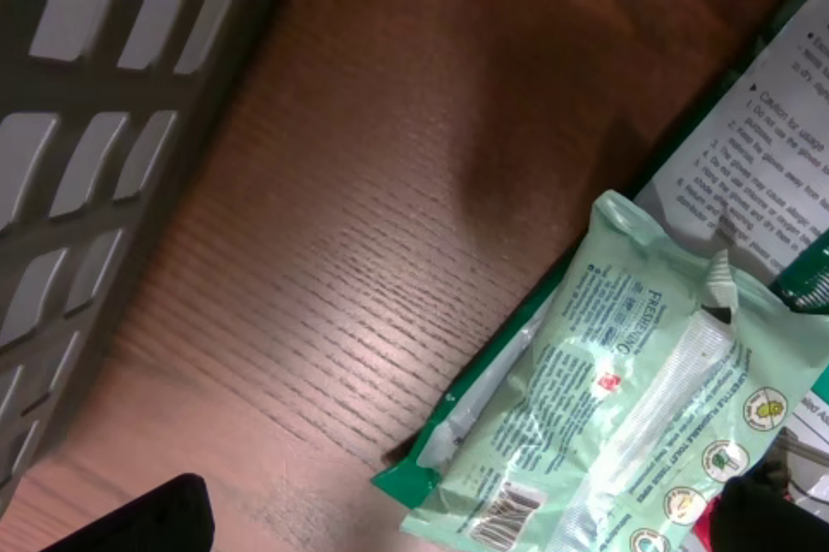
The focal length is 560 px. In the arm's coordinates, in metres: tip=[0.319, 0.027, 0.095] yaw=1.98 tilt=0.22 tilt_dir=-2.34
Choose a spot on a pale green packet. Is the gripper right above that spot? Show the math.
Pale green packet: at (656, 384)
Going straight down, the gripper lands at: (481, 331)
Gap right in the image ≈ 0.052 m
Gap up in the image ≈ -0.004 m
Image right, in the arm's axes = (cos(yaw), sin(yaw)) = (cos(1.98), sin(1.98)) = (-0.398, 0.917)
Image up, in the arm's axes = (-sin(yaw), cos(yaw)) = (-0.917, -0.398)
Move = gap right * image right + gap up * image up = 0.052 * (-0.398, 0.917) + (-0.004) * (-0.917, -0.398) = (-0.017, 0.049) m
Target = tip + move = (0.319, 0.027) + (-0.017, 0.049) = (0.302, 0.076) m
Distance to move = sqrt((-0.017)^2 + 0.049^2) = 0.052 m
Lined up (within 0.02 m)? 0.052 >= 0.02, so no
